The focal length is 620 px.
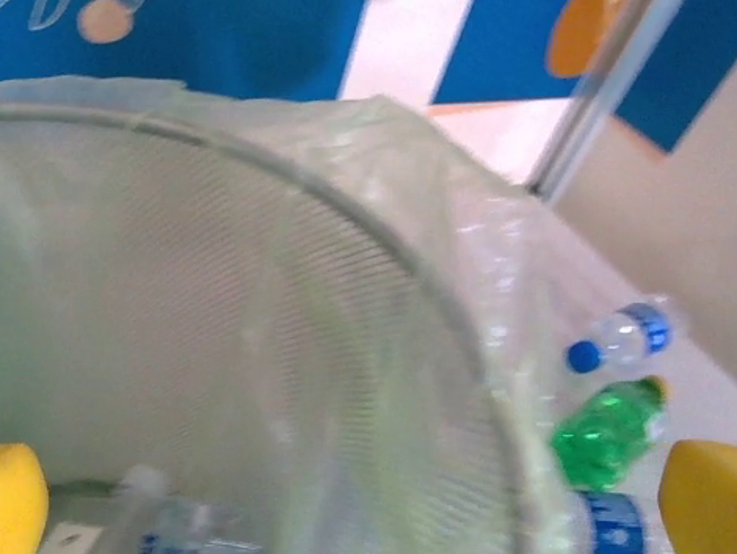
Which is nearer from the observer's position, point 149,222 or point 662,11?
point 149,222

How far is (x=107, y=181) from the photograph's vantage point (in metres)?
0.239

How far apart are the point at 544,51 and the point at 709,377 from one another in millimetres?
411

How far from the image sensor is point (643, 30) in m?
0.747

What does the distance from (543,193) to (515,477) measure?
783 millimetres

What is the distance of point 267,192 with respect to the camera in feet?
0.821

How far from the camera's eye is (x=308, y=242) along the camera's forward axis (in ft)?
0.828

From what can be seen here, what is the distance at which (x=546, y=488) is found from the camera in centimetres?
17.7

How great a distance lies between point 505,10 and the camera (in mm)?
641

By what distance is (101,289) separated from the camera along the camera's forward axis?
263 mm

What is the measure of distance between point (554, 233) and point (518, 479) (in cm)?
67.1

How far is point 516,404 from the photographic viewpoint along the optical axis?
0.197 metres

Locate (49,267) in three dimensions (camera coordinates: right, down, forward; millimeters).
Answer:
(-129, -4, 243)

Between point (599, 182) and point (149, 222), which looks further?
point (599, 182)

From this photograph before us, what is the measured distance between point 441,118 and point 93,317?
526mm

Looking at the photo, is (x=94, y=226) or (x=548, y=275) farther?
(x=548, y=275)

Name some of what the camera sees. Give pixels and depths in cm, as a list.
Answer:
- bin (356, 223): 23.2 cm

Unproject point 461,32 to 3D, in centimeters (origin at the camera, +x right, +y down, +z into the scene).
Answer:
(9.6, -25.3, 63.0)
